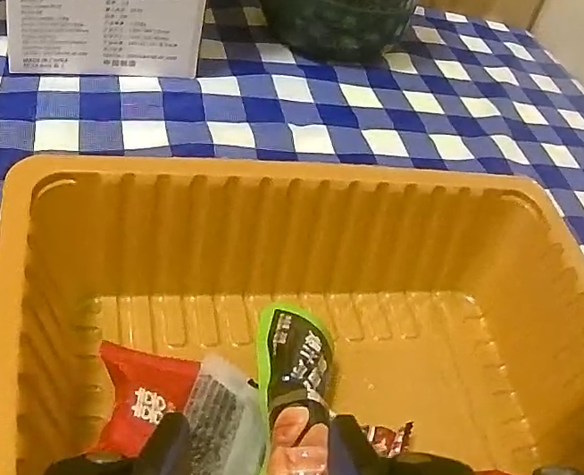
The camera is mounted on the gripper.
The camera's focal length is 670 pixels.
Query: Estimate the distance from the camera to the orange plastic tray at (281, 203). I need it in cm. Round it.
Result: 31
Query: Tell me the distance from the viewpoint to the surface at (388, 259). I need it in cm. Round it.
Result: 34
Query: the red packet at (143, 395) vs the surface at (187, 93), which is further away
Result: surface at (187, 93)
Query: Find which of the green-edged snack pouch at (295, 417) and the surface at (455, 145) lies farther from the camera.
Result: surface at (455, 145)
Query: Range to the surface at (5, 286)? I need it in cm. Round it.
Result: 22
